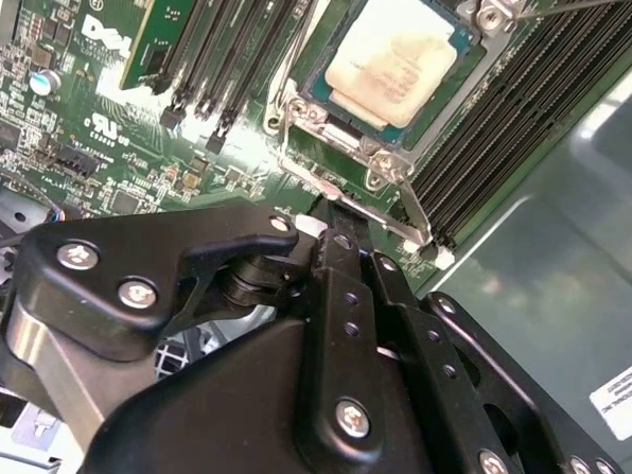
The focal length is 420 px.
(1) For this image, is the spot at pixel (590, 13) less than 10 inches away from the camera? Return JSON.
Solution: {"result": true}
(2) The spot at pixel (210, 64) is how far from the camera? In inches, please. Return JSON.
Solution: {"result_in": 6.7}
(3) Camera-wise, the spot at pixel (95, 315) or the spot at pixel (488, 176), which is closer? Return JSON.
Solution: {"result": "spot at pixel (95, 315)"}
